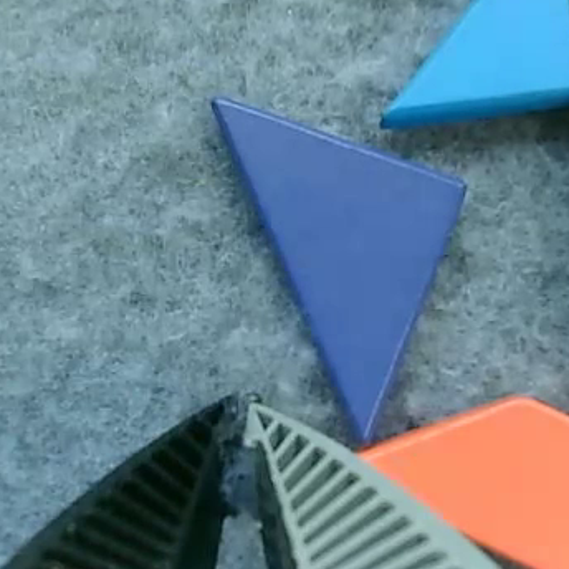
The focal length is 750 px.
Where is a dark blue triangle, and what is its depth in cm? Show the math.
Pixel: (349, 252)
Edge pixels: (285, 272), (463, 193)
Apparent size = √((463 − 285)² + (272 − 193)²) = 195 px
Real size ≈ 3.3 cm
Depth = focal length × real size ÷ apparent size = 750 × 3.3 ÷ 195 = 12.7 cm
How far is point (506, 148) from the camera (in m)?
0.135
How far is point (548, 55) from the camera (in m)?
0.126
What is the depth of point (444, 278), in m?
0.134
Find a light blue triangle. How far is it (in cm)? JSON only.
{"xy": [506, 45], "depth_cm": 12.7}
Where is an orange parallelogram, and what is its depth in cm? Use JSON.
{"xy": [566, 488], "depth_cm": 12.0}
